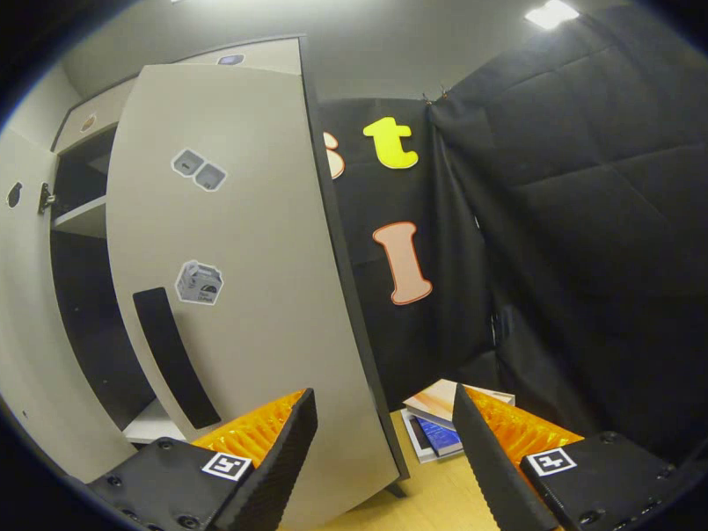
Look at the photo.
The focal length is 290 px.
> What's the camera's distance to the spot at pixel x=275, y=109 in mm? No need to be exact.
Roughly 313 millimetres.
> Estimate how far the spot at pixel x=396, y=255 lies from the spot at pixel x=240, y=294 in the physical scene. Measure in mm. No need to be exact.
731 millimetres
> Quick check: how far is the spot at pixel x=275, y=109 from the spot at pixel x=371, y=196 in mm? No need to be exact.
About 670 millimetres, straight-line.
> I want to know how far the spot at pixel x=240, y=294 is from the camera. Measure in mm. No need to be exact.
Approximately 286 millimetres.
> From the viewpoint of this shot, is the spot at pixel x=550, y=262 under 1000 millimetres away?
Yep
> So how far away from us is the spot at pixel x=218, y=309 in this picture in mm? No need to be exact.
Close to 273 millimetres.
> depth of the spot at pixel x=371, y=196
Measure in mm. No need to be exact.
Roughly 960 millimetres.
